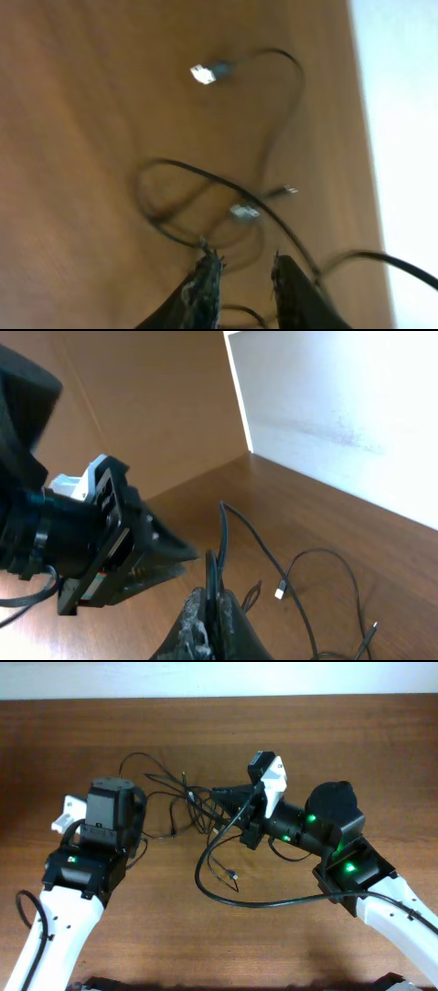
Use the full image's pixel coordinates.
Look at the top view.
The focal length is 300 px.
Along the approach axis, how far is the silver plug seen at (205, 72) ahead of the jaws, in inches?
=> 9.9in
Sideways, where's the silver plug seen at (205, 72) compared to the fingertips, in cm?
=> left 5.2cm
